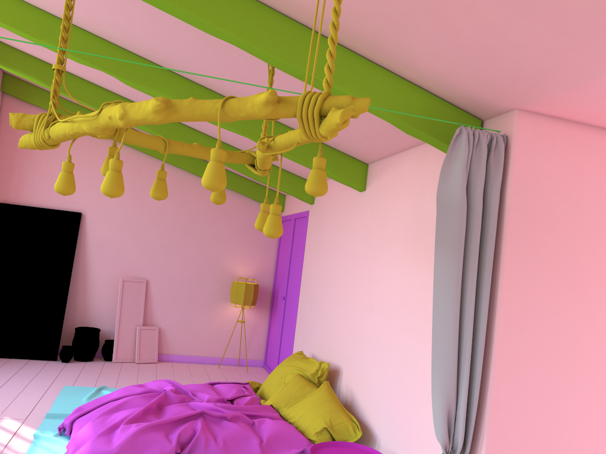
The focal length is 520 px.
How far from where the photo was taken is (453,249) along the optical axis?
10.5 ft

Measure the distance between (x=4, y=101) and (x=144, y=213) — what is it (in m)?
2.60

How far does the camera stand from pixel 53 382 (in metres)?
6.49

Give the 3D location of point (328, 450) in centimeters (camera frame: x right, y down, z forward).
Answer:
(20, 167, 403)

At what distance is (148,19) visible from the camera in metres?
4.01

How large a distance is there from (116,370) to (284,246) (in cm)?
314

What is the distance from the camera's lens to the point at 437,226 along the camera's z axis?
3.26 meters

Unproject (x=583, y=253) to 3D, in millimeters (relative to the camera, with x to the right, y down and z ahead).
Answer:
(1791, 130, 3355)

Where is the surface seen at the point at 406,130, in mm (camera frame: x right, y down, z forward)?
(694, -683, 3506)

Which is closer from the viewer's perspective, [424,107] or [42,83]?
[424,107]

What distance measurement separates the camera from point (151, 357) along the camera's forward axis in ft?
26.9

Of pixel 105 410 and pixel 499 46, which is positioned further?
pixel 105 410

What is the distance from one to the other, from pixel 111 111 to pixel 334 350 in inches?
161

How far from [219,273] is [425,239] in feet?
17.0

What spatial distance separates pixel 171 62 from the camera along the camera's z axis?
475cm

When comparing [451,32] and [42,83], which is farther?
[42,83]

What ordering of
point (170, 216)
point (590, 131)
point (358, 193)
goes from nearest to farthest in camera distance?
point (590, 131) → point (358, 193) → point (170, 216)

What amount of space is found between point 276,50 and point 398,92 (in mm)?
829

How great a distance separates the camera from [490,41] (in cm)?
269

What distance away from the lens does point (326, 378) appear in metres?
5.48

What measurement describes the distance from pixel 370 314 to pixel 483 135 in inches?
88.6

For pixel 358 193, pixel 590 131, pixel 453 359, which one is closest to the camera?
pixel 453 359

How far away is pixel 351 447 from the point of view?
415 cm
